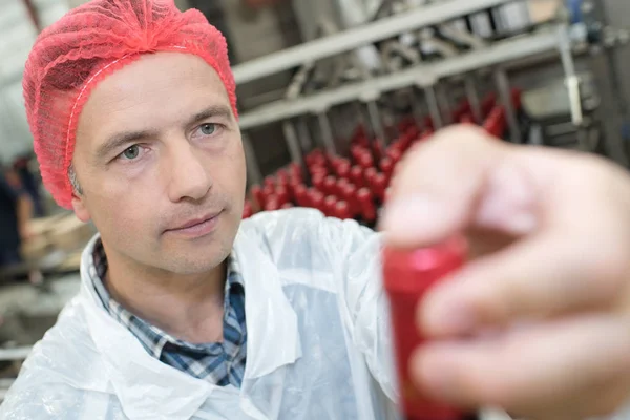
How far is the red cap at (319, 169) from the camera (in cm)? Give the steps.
Endpoints: (309, 171), (328, 171)
Physical size ≈ 9.2 cm
Size in pixels = 328 - 309 = 19 px
Focal length ≈ 500 px
Depth = focal length × physical size / size in pixels = 500 × 9.2 / 19 = 242.1 cm
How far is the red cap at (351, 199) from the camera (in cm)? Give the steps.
Endpoints: (350, 182), (354, 214)
Physical size ≈ 13.6 cm
Size in pixels = √((354 - 350)² + (214 - 182)²) = 32 px
Depth = focal length × physical size / size in pixels = 500 × 13.6 / 32 = 212.5 cm
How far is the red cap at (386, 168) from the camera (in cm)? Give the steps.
Endpoints: (387, 156), (387, 176)
Physical size ≈ 9.0 cm
Size in pixels = 176 - 156 = 20 px
Depth = focal length × physical size / size in pixels = 500 × 9.0 / 20 = 225.0 cm
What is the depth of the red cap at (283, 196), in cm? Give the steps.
Endpoints: (277, 186), (282, 206)
Physical size ≈ 10.1 cm
Size in pixels = √((282 - 277)² + (206 - 186)²) = 21 px
Depth = focal length × physical size / size in pixels = 500 × 10.1 / 21 = 240.5 cm
